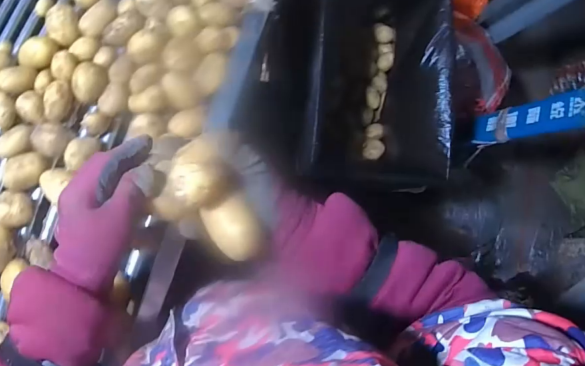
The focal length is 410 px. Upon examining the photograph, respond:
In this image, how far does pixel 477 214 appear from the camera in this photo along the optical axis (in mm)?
1478

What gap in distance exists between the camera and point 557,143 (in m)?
1.352

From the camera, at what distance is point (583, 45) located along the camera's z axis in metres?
1.413

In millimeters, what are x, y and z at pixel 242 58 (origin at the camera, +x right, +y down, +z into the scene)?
(-60, -151, 482)

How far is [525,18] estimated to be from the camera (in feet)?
2.889

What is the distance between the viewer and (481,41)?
2.932 ft

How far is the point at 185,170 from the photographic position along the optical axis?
335 millimetres

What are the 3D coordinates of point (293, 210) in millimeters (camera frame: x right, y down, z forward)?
(1, 26, 394)

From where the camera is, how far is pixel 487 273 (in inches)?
57.79

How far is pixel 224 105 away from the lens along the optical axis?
470 millimetres

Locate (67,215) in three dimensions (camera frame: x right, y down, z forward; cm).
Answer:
(-18.6, 3.2, 30.5)

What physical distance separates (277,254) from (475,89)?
789mm

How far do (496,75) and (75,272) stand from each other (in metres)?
1.004

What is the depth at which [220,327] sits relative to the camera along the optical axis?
28.1 cm
